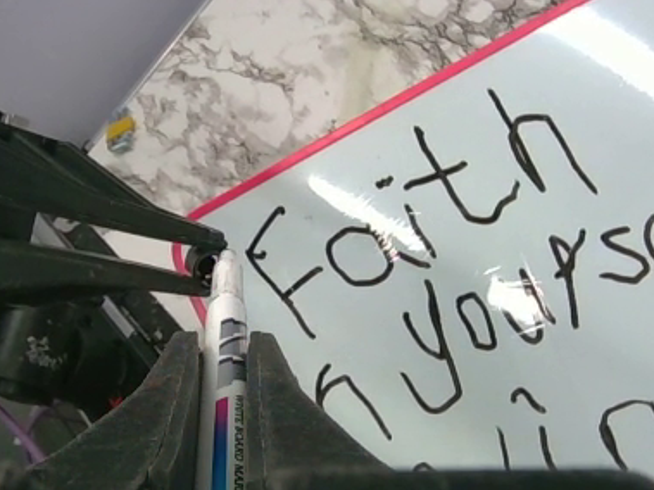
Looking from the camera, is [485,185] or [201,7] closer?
[485,185]

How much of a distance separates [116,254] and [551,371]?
17.20 inches

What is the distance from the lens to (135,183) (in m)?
0.67

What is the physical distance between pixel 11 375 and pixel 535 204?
1.178 feet

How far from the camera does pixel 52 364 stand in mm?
476

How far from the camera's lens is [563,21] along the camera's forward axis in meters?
0.34

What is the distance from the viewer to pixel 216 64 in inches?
26.88

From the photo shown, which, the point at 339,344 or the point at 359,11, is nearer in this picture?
the point at 339,344

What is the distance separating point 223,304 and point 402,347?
21.6 cm

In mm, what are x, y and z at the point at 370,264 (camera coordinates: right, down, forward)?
(22, 11, 364)

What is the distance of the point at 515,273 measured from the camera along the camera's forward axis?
350 millimetres

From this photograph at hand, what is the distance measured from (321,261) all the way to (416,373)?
0.08 metres

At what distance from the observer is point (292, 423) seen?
9.2 centimetres

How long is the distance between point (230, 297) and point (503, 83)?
233 mm

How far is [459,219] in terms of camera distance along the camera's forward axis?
35.4cm

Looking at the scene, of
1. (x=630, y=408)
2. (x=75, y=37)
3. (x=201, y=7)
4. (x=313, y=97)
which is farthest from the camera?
(x=201, y=7)

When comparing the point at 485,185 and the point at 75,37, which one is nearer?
the point at 485,185

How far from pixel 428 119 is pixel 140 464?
11.90 inches

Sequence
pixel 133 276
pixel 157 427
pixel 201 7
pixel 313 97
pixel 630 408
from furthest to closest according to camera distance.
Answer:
pixel 201 7 → pixel 313 97 → pixel 630 408 → pixel 133 276 → pixel 157 427

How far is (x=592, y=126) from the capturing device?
340 mm

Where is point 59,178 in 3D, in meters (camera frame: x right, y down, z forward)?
(-0.077, -0.019, 0.189)

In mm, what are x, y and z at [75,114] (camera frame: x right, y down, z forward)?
(-284, -147, 741)

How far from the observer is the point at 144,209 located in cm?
19.8
